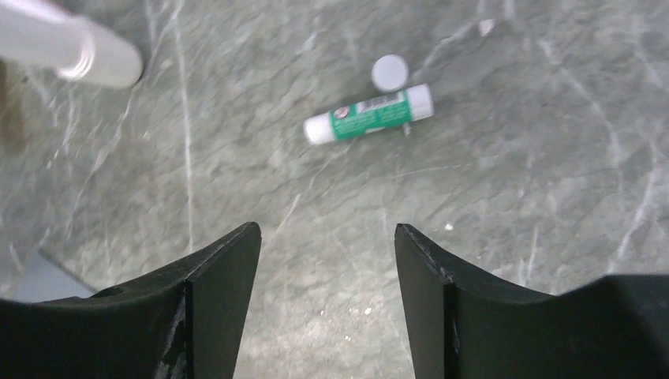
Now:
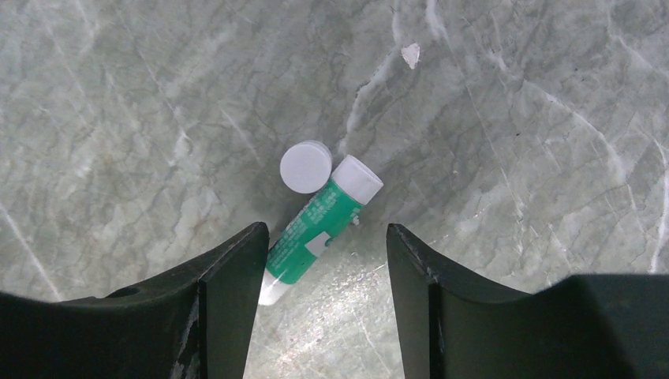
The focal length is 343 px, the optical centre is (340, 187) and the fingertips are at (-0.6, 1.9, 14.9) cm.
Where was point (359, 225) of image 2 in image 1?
[408, 136]
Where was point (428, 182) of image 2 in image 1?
[468, 120]
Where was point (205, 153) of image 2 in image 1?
[322, 52]
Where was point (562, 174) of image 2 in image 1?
[569, 145]
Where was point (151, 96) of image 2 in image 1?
[304, 4]
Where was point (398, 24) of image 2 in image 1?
[483, 3]
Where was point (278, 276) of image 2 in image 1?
[335, 133]
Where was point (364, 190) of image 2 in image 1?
[421, 110]
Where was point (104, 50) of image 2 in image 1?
out of view
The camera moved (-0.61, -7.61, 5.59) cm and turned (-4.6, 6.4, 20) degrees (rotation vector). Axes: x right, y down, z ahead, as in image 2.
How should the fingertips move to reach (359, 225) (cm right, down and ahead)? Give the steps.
Same point in image 1: (408, 136)
Lens distortion: small
Without the rotation = (408, 136) rotated by (4.6, -6.4, -20) degrees = (344, 95)
Disparity in y = 95 - 225 = -130 px
Pixels from centre = 95 - 187 = -92 px
Depth = (focal length * move down - pixels from centre * move ahead) / disparity = (343 * (-7.61) - (-92) * 5.59) / (-130) = (-2610.23 - (-514.28)) / (-130) = -2095.95 / (-130) = 16.1 cm
Right of the camera = (x - centre x) * depth / focal length = (359 - 340) * 16.1 / 343 = 0.9 cm
Down from the camera = (y - centre y) * depth / focal length = (225 - 187) * 16.1 / 343 = 1.8 cm
Offset = (right, down, depth) - fingertips = (0.9, 1.8, 16.1) - (-0.6, 1.9, 14.9) = (1.5, -0.1, 1.2) cm
If I closed now, would that point be between the fingertips? maybe
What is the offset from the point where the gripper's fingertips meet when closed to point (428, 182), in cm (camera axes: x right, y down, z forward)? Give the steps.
Same point in image 1: (468, 120)
Lens distortion: small
Without the rotation = (468, 120) rotated by (4.6, -6.4, -20) degrees = (394, 61)
Disparity in y = 61 - 182 = -121 px
Pixels from centre = 61 - 187 = -126 px
Depth = (focal length * move down - pixels from centre * move ahead) / disparity = (343 * (-7.61) - (-126) * 5.59) / (-121) = (-2610.23 - (-704.34)) / (-121) = -1905.89 / (-121) = 15.8 cm
Right of the camera = (x - centre x) * depth / focal length = (428 - 340) * 15.8 / 343 = 4.1 cm
Down from the camera = (y - centre y) * depth / focal length = (182 - 187) * 15.8 / 343 = -0.2 cm
Offset = (right, down, depth) - fingertips = (4.1, -0.2, 15.8) - (-0.6, 1.9, 14.9) = (4.7, -2.1, 0.9) cm
If I closed now, would that point be between the fingertips? no
